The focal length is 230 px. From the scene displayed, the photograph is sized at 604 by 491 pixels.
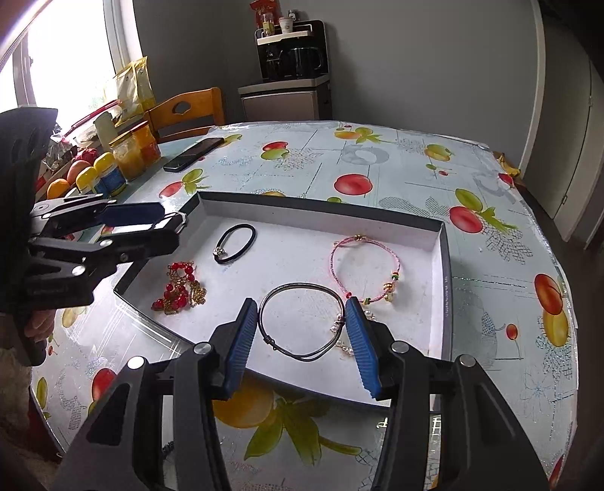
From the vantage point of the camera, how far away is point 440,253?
0.615ft

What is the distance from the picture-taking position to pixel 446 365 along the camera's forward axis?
0.065m

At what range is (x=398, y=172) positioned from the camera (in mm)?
334

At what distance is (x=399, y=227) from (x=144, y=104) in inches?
44.78

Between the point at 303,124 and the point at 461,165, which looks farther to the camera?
the point at 303,124

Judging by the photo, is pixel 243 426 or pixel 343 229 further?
pixel 343 229

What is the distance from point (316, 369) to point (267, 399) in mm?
44

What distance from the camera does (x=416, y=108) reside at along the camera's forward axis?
3.319 ft

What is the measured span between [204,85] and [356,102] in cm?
91.9

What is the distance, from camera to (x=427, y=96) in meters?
0.933

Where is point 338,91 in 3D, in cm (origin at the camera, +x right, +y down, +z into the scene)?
(22.7, -90.1, 110.8)

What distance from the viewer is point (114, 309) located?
213 mm

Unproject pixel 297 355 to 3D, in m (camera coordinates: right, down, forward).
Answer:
(-0.002, 0.083, 0.166)

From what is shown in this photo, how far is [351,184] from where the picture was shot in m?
0.320

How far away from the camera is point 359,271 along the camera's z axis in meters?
0.214

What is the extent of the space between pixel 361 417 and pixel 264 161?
40.9cm
